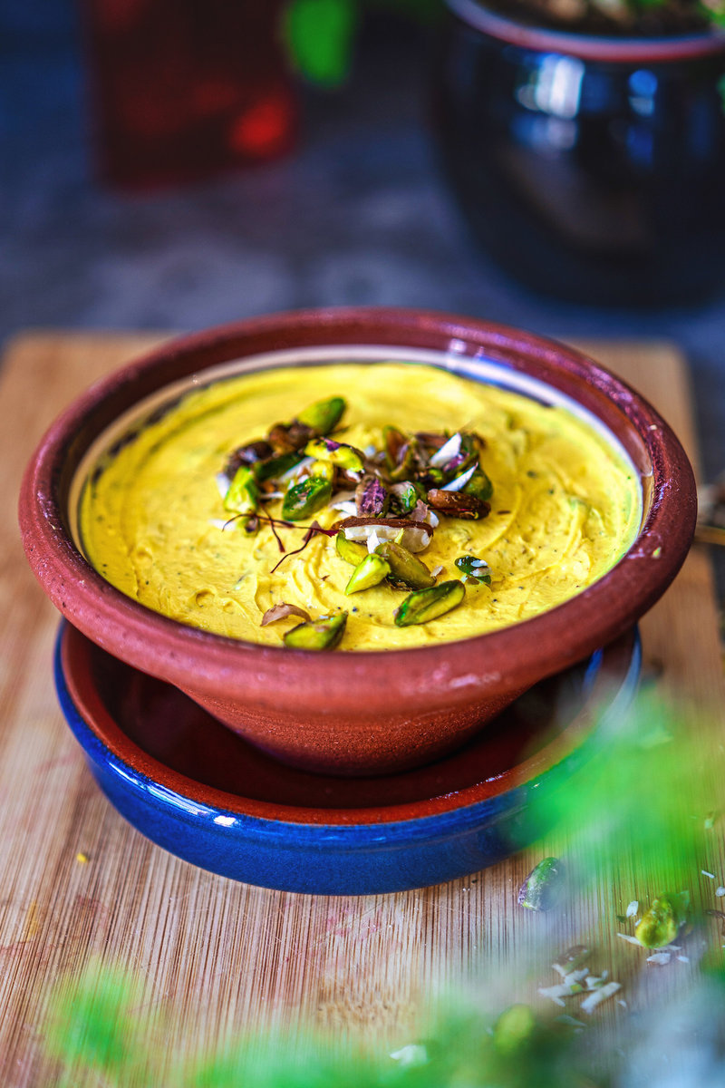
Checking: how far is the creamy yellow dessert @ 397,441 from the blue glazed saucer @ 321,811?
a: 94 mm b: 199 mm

a: 94 mm

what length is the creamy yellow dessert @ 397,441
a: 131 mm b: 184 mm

a: 131 mm

